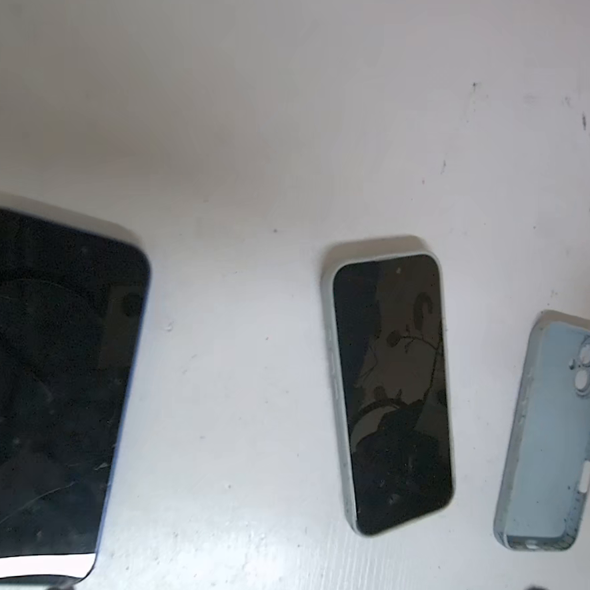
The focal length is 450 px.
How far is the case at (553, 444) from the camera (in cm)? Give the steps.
Physical size ≈ 15.8 cm
Edges: (534, 548), (578, 318)
Size in the image = √((578 - 534)² + (548 - 318)²) = 234 px
Depth = focal length × physical size / size in the image = 450 × 15.8 / 234 = 30.4 cm
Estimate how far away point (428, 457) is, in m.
0.27
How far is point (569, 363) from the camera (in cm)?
31.8
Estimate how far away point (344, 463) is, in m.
0.26
